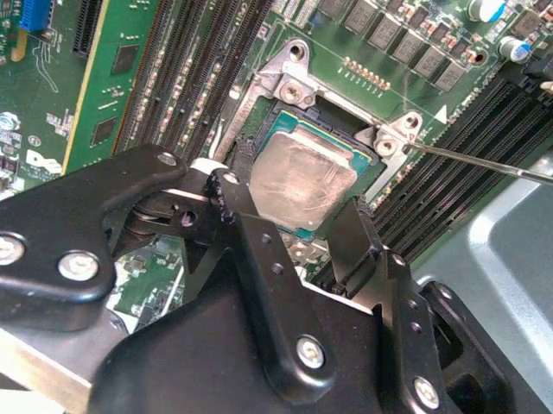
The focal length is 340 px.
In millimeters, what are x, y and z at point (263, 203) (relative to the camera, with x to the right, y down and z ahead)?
(-5, -1, 159)

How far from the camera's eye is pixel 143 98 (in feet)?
0.442

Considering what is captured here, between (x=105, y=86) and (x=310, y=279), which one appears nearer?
(x=105, y=86)

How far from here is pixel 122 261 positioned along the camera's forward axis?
0.634 ft

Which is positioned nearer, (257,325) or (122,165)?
(257,325)

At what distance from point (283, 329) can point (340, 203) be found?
0.106 metres

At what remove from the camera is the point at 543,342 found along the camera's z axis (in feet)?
0.413

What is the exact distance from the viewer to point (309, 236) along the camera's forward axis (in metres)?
0.174

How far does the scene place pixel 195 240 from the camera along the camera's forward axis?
0.105 meters

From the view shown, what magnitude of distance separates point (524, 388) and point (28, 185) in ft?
0.674

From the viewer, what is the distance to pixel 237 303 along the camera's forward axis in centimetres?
7.2

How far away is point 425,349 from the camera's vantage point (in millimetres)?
78

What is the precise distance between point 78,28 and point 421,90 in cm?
12.8

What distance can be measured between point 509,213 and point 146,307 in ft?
0.686

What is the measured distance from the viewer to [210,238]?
107mm

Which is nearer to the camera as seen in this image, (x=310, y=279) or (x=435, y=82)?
(x=435, y=82)

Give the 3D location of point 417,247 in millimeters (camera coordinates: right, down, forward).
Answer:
(76, 23, 183)

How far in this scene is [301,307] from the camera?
7.0cm

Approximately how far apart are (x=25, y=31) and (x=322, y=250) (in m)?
0.154

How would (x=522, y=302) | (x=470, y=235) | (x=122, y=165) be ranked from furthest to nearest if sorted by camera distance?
(x=470, y=235)
(x=522, y=302)
(x=122, y=165)

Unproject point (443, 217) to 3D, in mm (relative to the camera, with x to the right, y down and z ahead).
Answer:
(85, 6, 171)

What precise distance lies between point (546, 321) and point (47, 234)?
16.4 cm

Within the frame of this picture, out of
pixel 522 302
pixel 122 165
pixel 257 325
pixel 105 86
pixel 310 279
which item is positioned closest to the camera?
pixel 257 325
